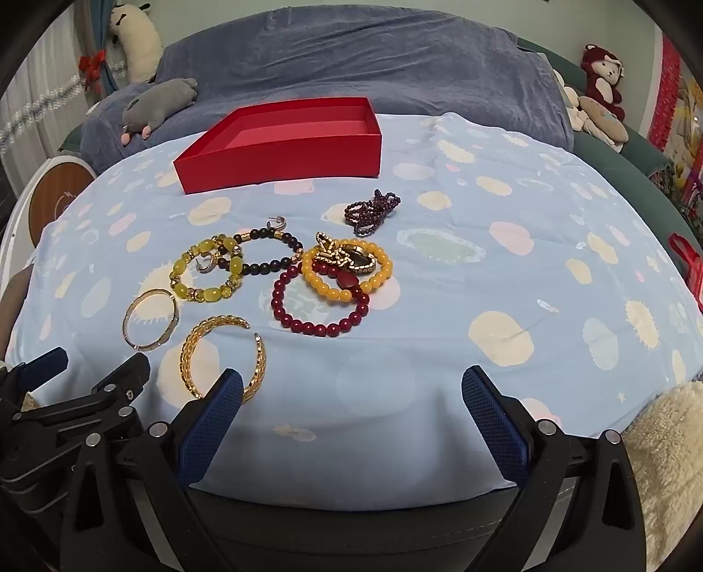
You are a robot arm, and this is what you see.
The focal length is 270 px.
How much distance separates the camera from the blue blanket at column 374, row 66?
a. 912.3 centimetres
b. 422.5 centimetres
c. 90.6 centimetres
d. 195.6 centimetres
c
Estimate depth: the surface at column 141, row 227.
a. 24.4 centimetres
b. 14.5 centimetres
a
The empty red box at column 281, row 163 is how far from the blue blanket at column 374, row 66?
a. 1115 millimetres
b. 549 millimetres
a
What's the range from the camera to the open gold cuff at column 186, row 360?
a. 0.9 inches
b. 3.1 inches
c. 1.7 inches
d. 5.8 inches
d
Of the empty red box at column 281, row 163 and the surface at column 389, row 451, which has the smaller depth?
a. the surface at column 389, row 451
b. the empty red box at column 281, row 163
a
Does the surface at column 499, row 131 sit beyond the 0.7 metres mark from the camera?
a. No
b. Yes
a
